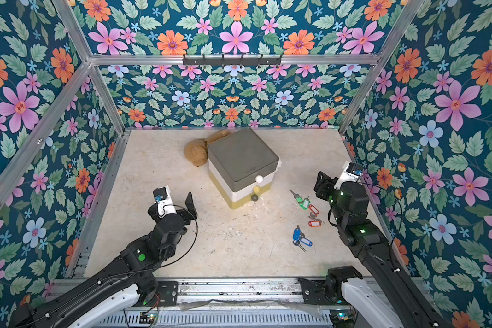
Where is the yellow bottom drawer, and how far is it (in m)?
(236, 205), 0.934 m
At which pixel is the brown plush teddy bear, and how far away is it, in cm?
(196, 149), 99.3 cm
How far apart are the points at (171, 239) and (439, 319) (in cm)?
54.4
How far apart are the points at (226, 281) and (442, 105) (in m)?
0.888
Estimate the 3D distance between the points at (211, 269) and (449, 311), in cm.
73.0
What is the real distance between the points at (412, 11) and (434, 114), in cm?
36.8
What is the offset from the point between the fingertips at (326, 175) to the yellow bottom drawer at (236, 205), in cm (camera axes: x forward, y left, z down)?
14.0, 29.9, 13.7
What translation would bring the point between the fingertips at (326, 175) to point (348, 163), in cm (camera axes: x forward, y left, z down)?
-11.1, -1.2, -4.6
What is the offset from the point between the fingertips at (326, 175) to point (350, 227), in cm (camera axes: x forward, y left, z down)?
-21.4, 3.8, 10.8
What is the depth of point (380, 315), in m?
0.527
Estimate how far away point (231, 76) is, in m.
1.037
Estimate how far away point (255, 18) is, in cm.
84.0
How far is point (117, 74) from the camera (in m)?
1.021
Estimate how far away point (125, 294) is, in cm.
60.7
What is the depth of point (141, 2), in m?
0.800
